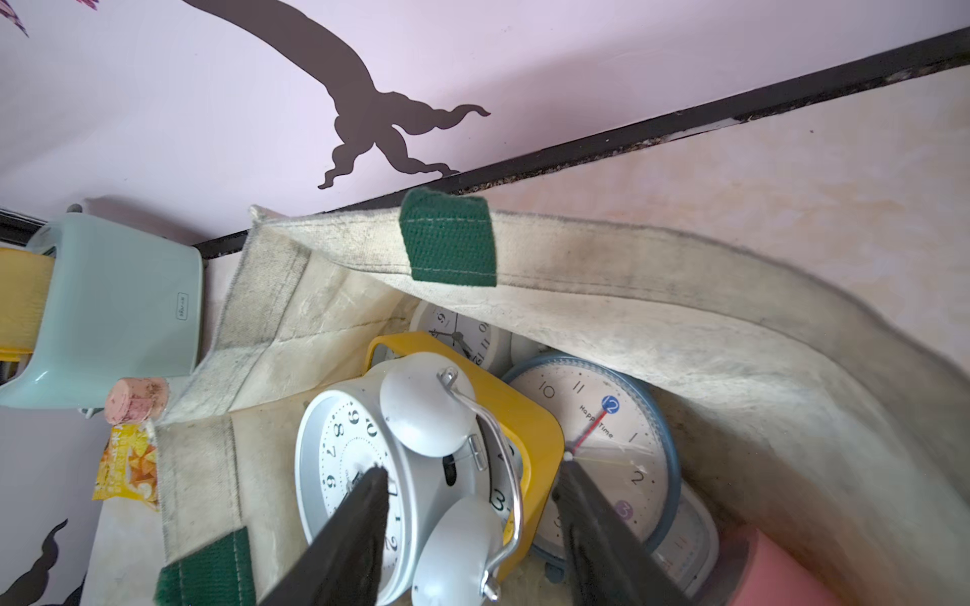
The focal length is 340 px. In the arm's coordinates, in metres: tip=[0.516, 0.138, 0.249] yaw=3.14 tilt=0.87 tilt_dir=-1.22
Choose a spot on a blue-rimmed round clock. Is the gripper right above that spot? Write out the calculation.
Blue-rimmed round clock: pixel (615, 435)
Where the gripper would land: (552, 451)
Offset right in the picture ≈ 0.035 m
Offset up in the picture ≈ 0.009 m
Picture right, in the arm's axes = (cos(yaw), sin(yaw)) = (cos(3.14), sin(3.14)) = (-1.000, 0.002)
Picture up, in the arm's axes = (-sin(yaw), cos(yaw)) = (-0.002, -1.000)
Move = offset right × picture right + offset up × picture up = 0.035 × (-1.000, 0.002) + 0.009 × (-0.002, -1.000) = (-0.035, -0.009) m
Goal = tip + move = (0.516, 0.138) + (-0.035, -0.009) = (0.481, 0.129) m
Length of the move = √((-0.035)² + (-0.009)²) = 0.036 m
Lined up (within 0.02 m)? 0.036 ≥ 0.02, so no
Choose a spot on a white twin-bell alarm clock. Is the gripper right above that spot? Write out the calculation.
White twin-bell alarm clock: pixel (420, 473)
Where the gripper would land: (552, 451)
Offset right in the picture ≈ -0.050 m
Offset up in the picture ≈ -0.006 m
Picture right, in the arm's axes = (cos(yaw), sin(yaw)) = (cos(3.14), sin(3.14)) = (-1.000, 0.002)
Picture up, in the arm's axes = (-sin(yaw), cos(yaw)) = (-0.002, -1.000)
Move = offset right × picture right + offset up × picture up = -0.050 × (-1.000, 0.002) + (-0.006) × (-0.002, -1.000) = (0.050, 0.006) m
Goal = tip + move = (0.516, 0.138) + (0.050, 0.006) = (0.566, 0.144) m
Length of the move = √(0.050² + 0.006²) = 0.050 m
Lined up (within 0.02 m)? 0.050 ≥ 0.02, so no
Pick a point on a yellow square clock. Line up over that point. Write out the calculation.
Yellow square clock: pixel (524, 415)
Where the gripper would land: (552, 451)
Offset right in the picture ≈ -0.016 m
Offset up in the picture ≈ 0.019 m
Picture right, in the arm's axes = (cos(yaw), sin(yaw)) = (cos(3.14), sin(3.14)) = (-1.000, 0.002)
Picture up, in the arm's axes = (-sin(yaw), cos(yaw)) = (-0.002, -1.000)
Move = offset right × picture right + offset up × picture up = -0.016 × (-1.000, 0.002) + 0.019 × (-0.002, -1.000) = (0.016, -0.019) m
Goal = tip + move = (0.516, 0.138) + (0.016, -0.019) = (0.532, 0.119) m
Length of the move = √(0.016² + (-0.019)²) = 0.025 m
Already lined up (within 0.02 m)? 0.025 ≥ 0.02, so no
